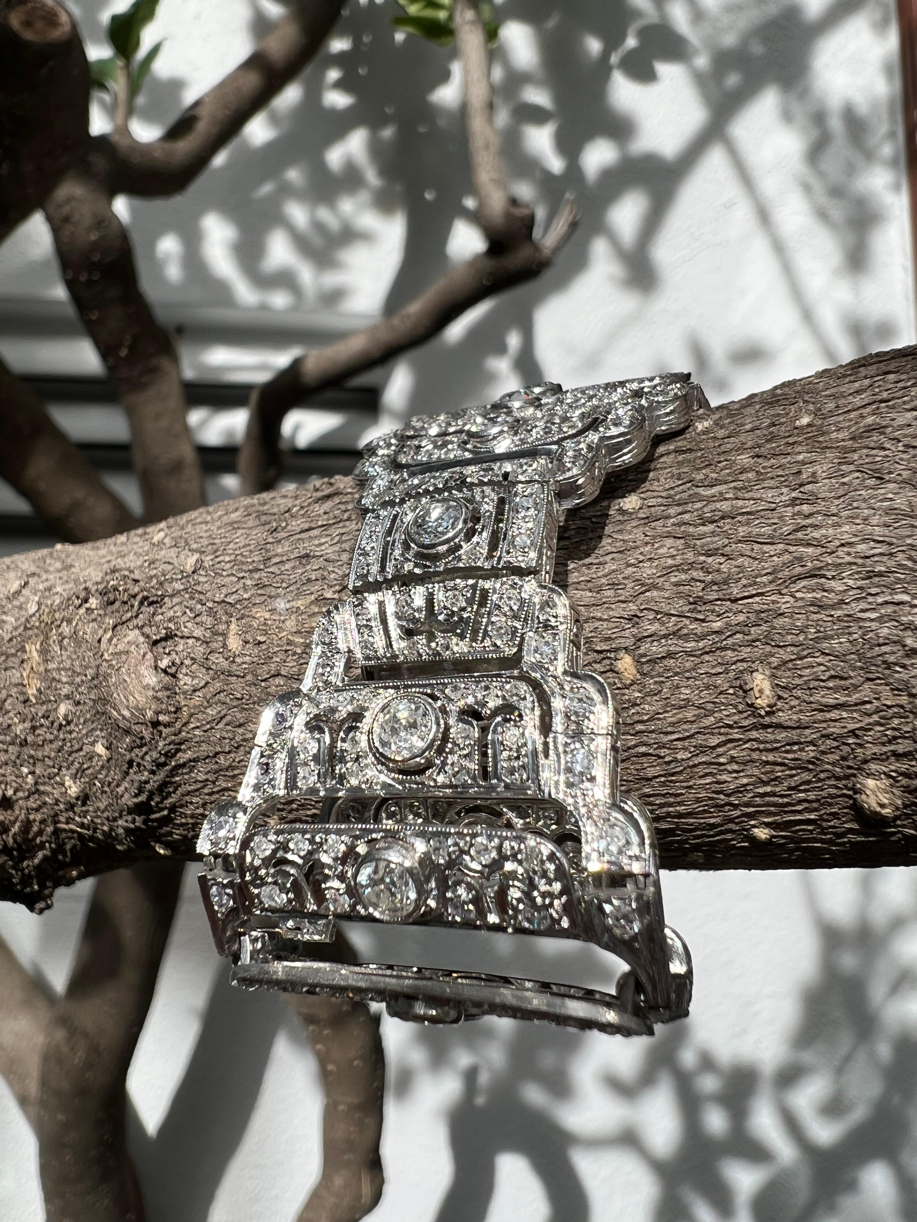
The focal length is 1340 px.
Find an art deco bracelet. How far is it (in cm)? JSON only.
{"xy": [457, 736], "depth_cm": 9.9}
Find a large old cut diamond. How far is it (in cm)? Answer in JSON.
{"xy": [405, 730], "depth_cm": 10.0}
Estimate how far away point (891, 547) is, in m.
0.09
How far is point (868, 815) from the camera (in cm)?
9.1
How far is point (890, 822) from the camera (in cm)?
9.1
